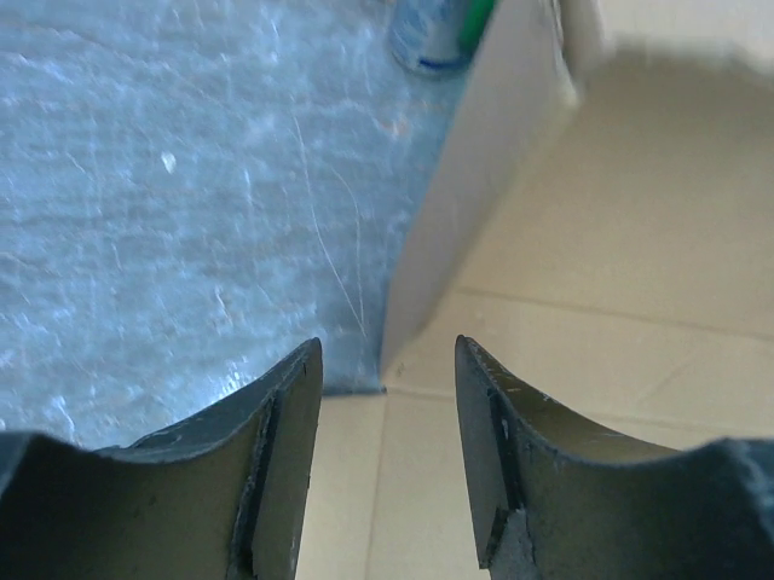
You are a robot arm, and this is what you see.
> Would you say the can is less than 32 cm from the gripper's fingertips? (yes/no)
yes
